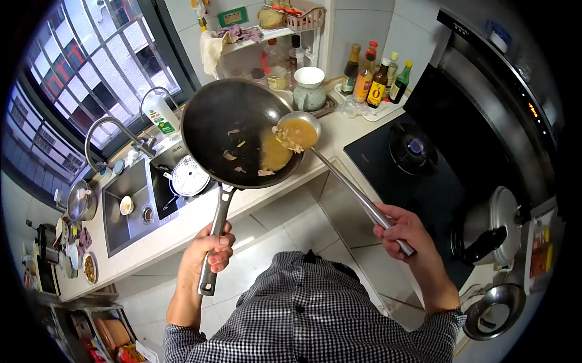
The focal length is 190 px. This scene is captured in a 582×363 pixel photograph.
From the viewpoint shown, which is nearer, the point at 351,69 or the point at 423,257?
the point at 423,257

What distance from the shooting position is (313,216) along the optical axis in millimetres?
1262

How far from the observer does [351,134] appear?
0.663 m

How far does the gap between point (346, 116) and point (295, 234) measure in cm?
87.3

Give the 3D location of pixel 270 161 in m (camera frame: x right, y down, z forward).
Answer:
(-0.040, -0.036, 0.516)

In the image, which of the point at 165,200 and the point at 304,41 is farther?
the point at 165,200

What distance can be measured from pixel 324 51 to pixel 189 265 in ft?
2.630

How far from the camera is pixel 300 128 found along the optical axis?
0.503 m

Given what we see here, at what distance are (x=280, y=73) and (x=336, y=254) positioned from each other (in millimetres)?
1170

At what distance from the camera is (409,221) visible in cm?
24.2

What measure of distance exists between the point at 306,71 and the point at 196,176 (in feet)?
2.029

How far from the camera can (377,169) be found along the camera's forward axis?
58.9 cm

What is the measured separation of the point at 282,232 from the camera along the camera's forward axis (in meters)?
1.271

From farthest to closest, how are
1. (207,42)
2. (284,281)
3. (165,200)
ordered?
(165,200)
(207,42)
(284,281)

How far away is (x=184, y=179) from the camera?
0.750 metres

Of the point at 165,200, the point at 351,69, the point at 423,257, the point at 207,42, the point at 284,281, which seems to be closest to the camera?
the point at 423,257

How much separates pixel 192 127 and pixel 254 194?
293 mm

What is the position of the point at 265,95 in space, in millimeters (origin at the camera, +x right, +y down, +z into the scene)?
(-71, -282, 621)

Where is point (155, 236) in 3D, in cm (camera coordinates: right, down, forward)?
(-47.9, 22.9, 54.2)

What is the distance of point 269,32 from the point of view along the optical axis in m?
0.489

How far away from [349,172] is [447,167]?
0.429 meters

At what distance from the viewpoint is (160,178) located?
0.761 metres

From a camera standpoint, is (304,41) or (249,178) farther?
(304,41)
